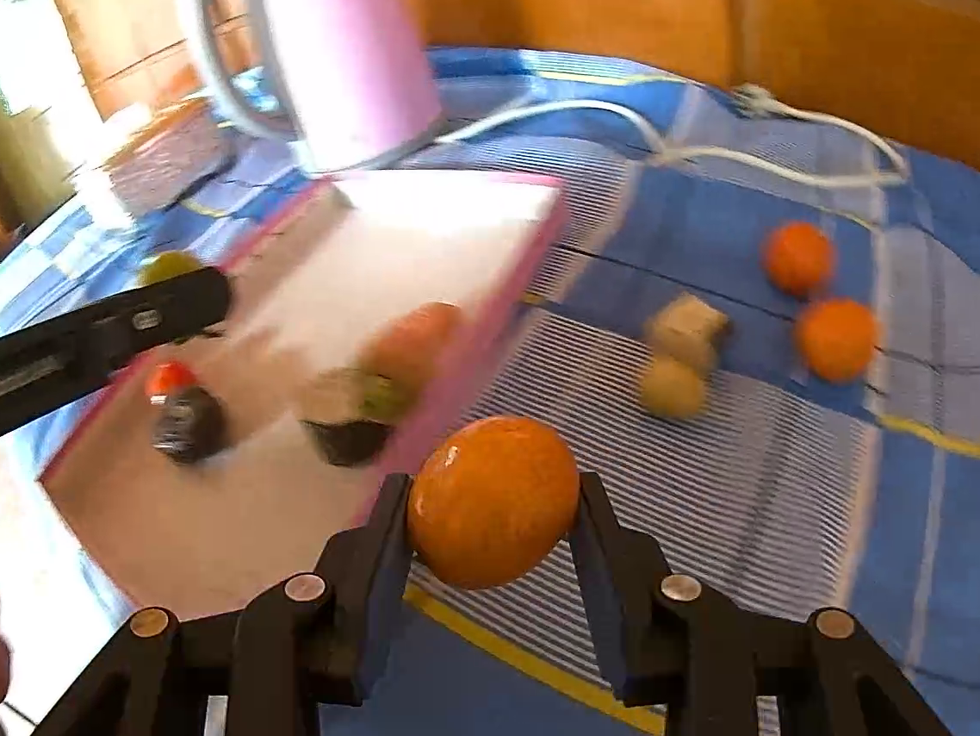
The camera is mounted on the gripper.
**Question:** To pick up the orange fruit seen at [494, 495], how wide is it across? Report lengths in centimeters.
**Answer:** I'd say 3.8 cm.

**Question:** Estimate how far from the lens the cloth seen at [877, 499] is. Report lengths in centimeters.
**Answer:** I'd estimate 16.4 cm.

